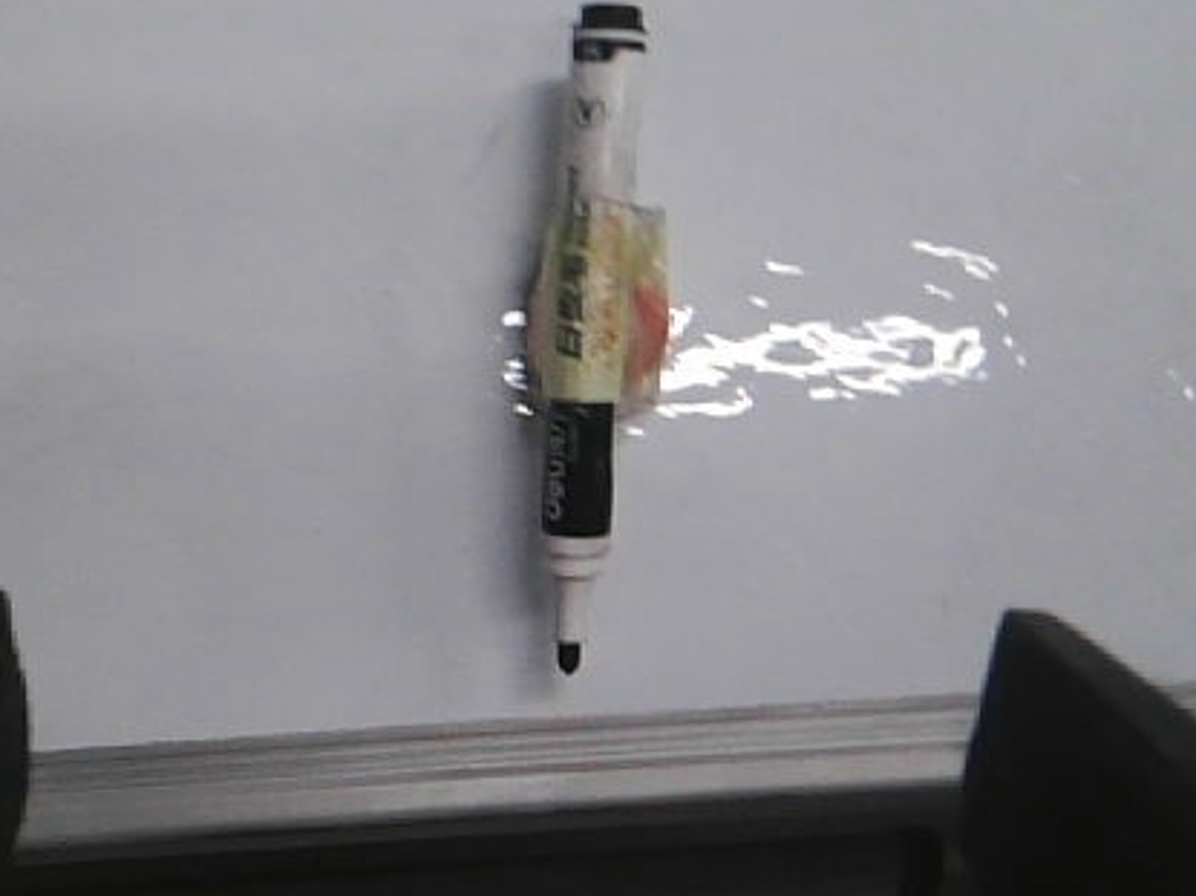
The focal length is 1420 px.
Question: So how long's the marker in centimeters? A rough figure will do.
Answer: About 14 cm.

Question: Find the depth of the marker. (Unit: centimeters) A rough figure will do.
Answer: About 28 cm.

